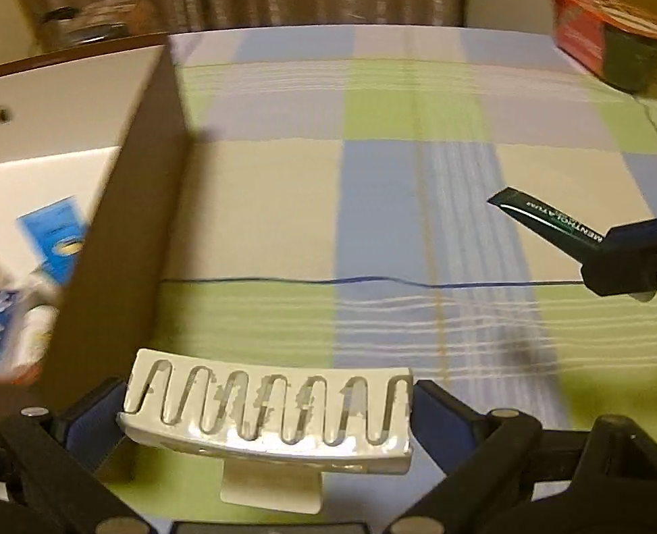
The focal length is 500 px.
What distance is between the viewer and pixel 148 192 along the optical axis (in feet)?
1.078

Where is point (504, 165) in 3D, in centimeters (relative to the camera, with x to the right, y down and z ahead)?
(16.3, -9.2, 44.0)

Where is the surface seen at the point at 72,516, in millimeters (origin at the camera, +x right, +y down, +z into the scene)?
(-35, 35, 58)

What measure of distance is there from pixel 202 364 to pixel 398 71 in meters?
0.516

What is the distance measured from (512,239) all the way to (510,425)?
30.9cm

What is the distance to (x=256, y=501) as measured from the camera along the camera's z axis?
118mm

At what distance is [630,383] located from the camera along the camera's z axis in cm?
28.6

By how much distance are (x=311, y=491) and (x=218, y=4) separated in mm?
1602

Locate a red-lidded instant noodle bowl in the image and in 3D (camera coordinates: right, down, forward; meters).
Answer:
(612, 36), at (0.348, -0.270, 0.488)

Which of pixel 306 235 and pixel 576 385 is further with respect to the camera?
pixel 306 235

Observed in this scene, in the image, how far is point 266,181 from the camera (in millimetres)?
429

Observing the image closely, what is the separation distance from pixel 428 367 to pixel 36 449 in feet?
0.852

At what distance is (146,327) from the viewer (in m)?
0.313

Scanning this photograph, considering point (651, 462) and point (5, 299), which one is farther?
point (5, 299)

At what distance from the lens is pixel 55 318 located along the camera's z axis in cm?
18.5

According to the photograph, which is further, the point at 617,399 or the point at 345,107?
the point at 345,107

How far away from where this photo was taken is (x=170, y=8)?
4.662 ft

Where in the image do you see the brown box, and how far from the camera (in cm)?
(119, 252), 26.5 cm

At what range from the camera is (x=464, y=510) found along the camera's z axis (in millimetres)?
66
